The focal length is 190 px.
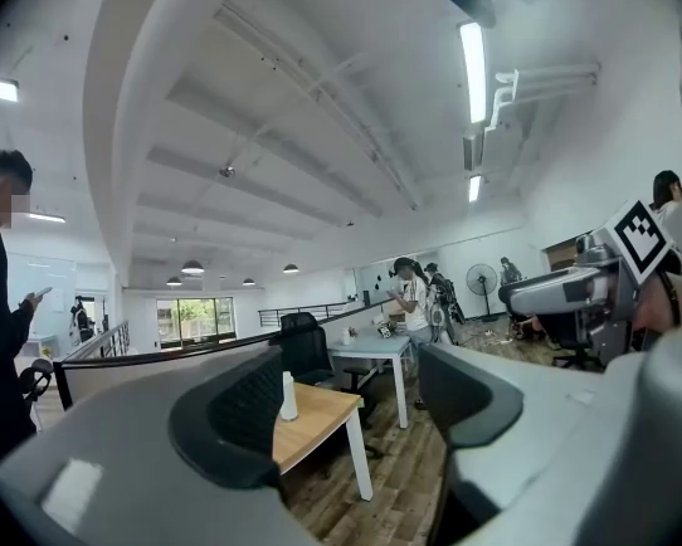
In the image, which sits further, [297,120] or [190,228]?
[190,228]

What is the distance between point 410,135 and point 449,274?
380.9 centimetres

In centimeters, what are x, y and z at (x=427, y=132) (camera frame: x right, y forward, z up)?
(137.2, 240.9, 226.2)

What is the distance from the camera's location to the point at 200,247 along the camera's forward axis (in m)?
5.500

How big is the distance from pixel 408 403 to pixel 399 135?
3.710 meters

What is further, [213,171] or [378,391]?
[213,171]

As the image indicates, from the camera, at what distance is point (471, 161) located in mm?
2162

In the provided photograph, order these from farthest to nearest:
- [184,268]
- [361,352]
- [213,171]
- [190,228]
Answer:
[190,228], [184,268], [213,171], [361,352]

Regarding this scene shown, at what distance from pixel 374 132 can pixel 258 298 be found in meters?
6.539

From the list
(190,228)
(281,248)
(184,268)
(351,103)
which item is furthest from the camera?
(281,248)

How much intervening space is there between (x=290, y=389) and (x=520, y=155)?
191.23 inches

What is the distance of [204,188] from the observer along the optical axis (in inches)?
129.96

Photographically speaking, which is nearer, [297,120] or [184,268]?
[297,120]

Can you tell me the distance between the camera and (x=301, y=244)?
23.874ft

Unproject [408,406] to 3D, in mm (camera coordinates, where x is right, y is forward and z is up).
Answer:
(679, 1716, -1425)

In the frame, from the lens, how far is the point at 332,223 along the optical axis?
6126 millimetres

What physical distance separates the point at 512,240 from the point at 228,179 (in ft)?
22.713

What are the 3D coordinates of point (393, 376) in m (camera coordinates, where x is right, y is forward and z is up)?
(0.722, 2.493, -1.497)

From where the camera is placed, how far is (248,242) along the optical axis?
20.702ft

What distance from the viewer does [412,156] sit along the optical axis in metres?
3.067

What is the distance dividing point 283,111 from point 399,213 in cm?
447.4

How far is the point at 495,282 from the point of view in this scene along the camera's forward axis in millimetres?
3952

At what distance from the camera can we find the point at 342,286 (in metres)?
6.317
